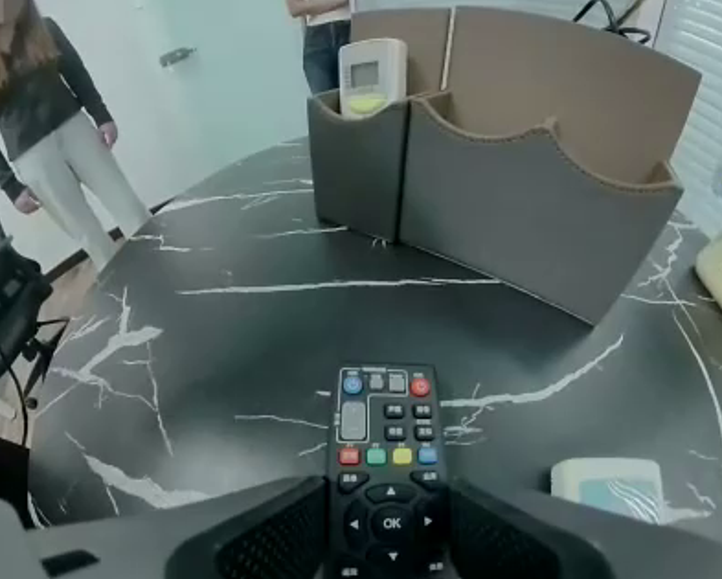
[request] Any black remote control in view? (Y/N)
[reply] Y.
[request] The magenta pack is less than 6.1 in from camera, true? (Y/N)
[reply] No magenta pack in view.
